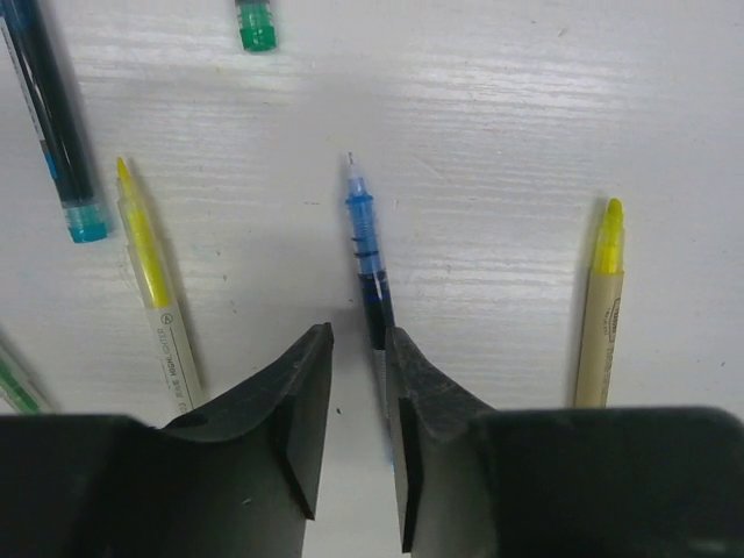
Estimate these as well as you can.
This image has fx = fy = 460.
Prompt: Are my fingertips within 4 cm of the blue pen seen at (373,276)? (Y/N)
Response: Y

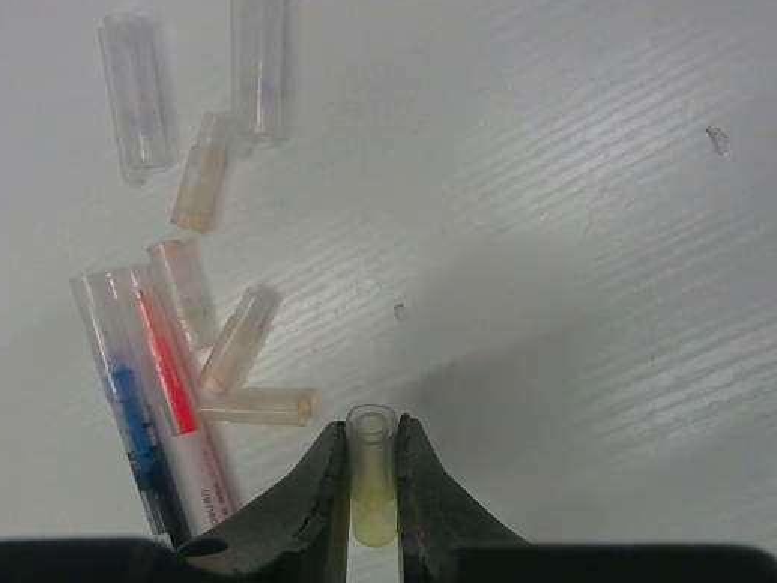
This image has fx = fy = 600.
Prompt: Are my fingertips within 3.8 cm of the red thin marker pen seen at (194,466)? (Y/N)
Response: N

